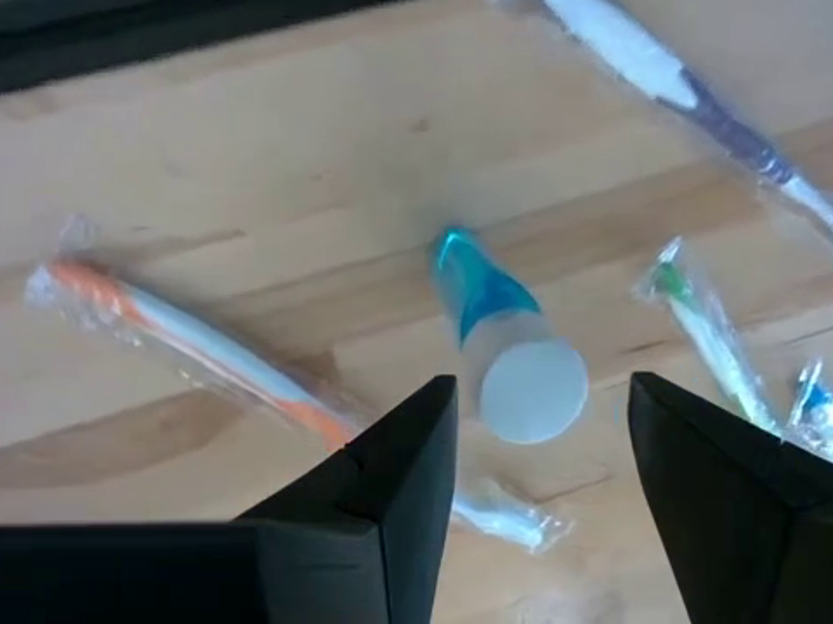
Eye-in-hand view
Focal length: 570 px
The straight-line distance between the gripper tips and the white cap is 0.4 cm.
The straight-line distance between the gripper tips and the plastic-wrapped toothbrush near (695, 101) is 12.7 cm.
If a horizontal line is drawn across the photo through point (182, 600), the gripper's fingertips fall above it.
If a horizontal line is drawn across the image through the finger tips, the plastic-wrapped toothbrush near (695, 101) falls above it.
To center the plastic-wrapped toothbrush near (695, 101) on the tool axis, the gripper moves 5.4 cm right and 5.4 cm up.
